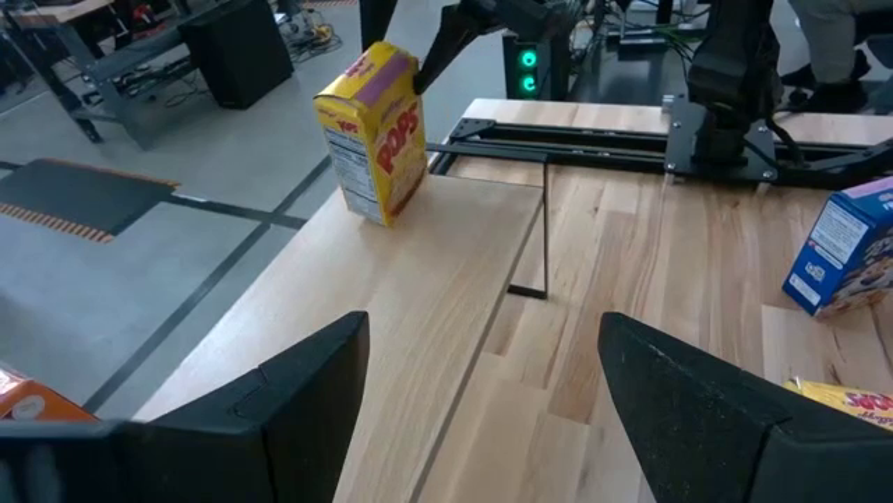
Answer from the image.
If the robot grabbed at the view's centre and missed the orange box at [32, 403], which way should the next attempt move, left or right?
Answer: left
Which side of the image centre has room free of the orange box at [32, 403], left or right?
Answer: right
